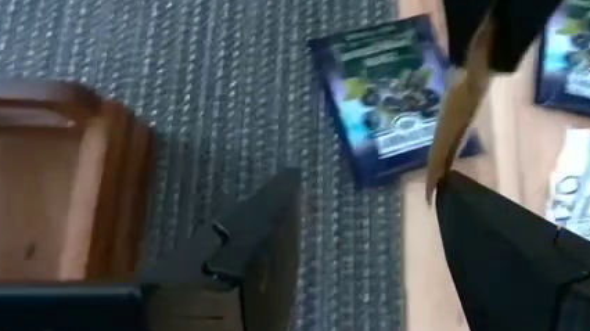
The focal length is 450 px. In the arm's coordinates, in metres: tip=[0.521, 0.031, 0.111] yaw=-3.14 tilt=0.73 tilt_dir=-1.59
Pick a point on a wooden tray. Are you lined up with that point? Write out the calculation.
Wooden tray: pixel (9, 187)
Spot straight below the gripper: (355, 239)
Error right in the picture ≈ -0.148 m
Error up in the picture ≈ 0.018 m
Picture right, in the arm's axes = (cos(yaw), sin(yaw)) = (cos(-3.14), sin(-3.14)) = (-1.000, -0.002)
Picture up, in the arm's axes = (-sin(yaw), cos(yaw)) = (0.002, -1.000)
Move = error right × picture right + error up × picture up = -0.148 × (-1.000, -0.002) + 0.018 × (0.002, -1.000) = (0.148, -0.018) m
New position = tip + move = (0.521, 0.031) + (0.148, -0.018) = (0.669, 0.013) m
Length of the move = √(0.148² + (-0.018)²) = 0.149 m
Lined up (within 0.02 m)? 0.149 ≥ 0.02, so no
